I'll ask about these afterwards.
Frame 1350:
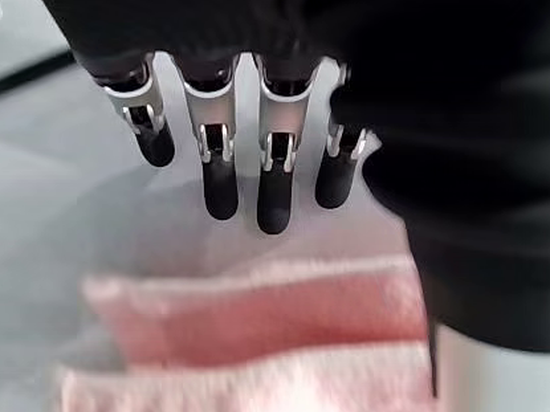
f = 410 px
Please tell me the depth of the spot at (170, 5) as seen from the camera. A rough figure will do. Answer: 7 centimeters
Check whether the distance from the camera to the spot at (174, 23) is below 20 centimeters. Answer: Yes
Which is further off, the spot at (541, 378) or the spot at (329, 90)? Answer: The spot at (329, 90)
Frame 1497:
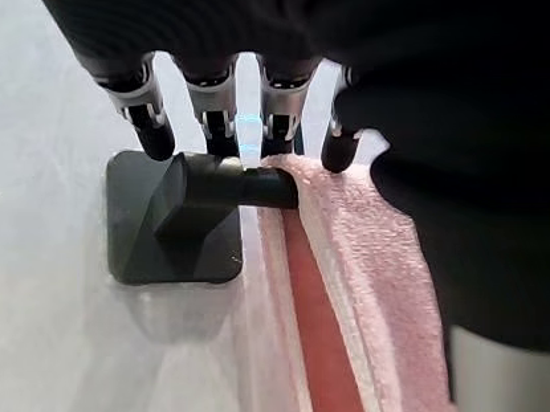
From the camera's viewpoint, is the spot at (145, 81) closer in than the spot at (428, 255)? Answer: No
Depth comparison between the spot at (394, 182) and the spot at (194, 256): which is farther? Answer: The spot at (194, 256)
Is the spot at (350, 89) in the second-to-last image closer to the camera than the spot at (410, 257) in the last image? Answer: Yes
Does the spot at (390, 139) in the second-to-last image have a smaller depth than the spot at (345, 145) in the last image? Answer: Yes
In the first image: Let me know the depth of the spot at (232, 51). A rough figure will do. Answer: 9 centimeters
